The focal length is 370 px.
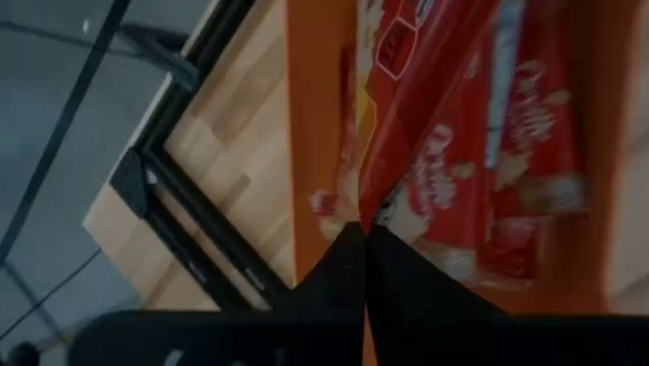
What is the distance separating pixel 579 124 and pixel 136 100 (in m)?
1.50

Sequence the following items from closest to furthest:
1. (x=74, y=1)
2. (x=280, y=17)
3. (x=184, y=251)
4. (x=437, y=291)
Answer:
(x=437, y=291) → (x=280, y=17) → (x=184, y=251) → (x=74, y=1)

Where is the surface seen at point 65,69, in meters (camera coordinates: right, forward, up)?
(-1.065, 1.536, 0.466)

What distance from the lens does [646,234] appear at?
24.7 cm

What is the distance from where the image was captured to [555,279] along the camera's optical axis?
26.4cm

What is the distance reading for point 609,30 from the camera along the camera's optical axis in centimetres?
21.6

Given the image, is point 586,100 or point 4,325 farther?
point 4,325

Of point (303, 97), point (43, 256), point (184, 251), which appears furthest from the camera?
point (43, 256)

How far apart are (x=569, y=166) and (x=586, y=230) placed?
0.157ft

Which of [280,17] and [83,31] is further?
[83,31]

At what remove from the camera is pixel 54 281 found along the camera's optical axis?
1844 millimetres

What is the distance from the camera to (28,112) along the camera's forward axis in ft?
5.52

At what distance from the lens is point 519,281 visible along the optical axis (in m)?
0.27

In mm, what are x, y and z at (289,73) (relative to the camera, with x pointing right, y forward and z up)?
(-18, 194, 57)

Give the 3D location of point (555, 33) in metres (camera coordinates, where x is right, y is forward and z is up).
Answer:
(0.148, 0.232, 0.096)

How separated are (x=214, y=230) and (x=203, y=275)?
5.3cm

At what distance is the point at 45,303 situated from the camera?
6.264 ft

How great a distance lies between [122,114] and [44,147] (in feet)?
1.76

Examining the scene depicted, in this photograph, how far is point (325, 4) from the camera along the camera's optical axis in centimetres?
19.7

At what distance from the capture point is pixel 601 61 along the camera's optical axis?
223mm

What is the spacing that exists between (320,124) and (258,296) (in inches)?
8.95

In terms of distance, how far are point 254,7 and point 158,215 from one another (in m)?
0.24

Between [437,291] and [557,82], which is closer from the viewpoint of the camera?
[437,291]
